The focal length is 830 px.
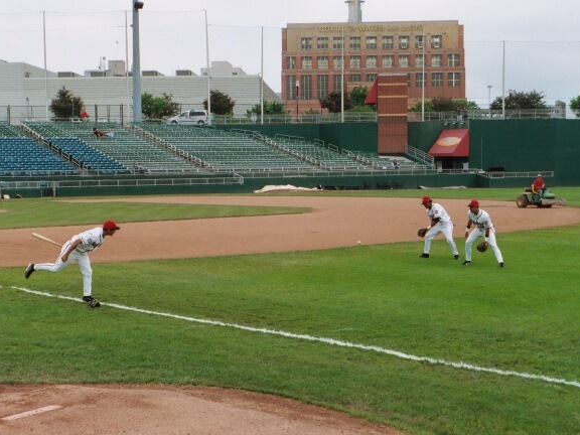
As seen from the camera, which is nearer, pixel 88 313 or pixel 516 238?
pixel 88 313

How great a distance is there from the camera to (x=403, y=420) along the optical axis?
8707mm

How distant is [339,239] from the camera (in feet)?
89.5

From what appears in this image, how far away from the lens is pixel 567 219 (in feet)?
115

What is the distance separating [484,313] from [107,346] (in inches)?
250

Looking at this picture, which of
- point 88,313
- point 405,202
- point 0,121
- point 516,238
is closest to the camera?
point 88,313

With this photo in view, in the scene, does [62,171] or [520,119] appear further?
[520,119]

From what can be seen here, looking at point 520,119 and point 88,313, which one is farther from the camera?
point 520,119

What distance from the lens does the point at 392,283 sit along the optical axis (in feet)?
57.9

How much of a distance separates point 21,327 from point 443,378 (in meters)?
7.03

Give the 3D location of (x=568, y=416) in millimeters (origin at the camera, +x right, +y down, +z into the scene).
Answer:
(2964, 2117, 8740)

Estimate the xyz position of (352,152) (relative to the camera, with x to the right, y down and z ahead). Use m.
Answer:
(5.69, -5.87, 74.48)

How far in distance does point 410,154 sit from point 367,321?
62691mm

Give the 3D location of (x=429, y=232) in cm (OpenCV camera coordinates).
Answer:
(364, 38, 2146)

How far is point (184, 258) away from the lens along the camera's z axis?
22.6 meters

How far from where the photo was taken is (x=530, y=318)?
1367 centimetres

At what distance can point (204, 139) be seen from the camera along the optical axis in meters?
72.1

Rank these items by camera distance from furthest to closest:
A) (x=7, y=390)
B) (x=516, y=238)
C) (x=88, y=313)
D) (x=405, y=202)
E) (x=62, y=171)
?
(x=62, y=171)
(x=405, y=202)
(x=516, y=238)
(x=88, y=313)
(x=7, y=390)

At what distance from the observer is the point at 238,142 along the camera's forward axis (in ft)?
237

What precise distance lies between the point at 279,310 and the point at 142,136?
193ft

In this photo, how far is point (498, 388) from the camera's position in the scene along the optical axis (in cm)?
979

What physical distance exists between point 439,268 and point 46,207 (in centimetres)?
2709

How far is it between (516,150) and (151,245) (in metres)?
51.9
